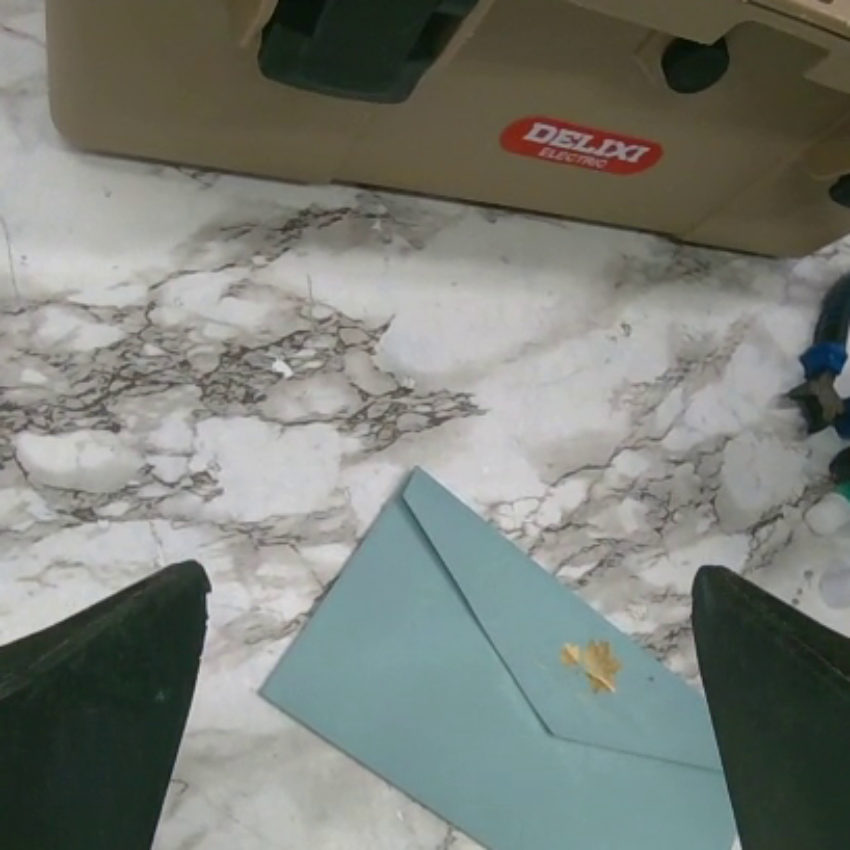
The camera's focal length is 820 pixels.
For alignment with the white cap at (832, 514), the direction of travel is right.
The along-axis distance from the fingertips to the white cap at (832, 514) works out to 199 millimetres.
